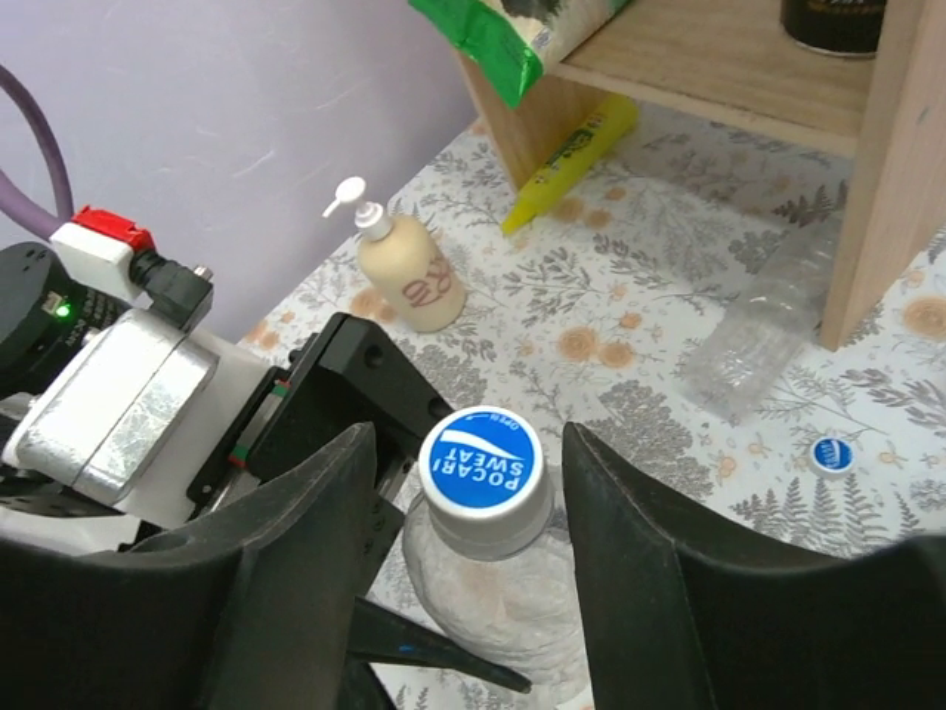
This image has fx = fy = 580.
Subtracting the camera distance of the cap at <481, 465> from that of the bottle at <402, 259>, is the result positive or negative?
positive
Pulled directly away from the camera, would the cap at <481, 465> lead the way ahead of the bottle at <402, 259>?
no
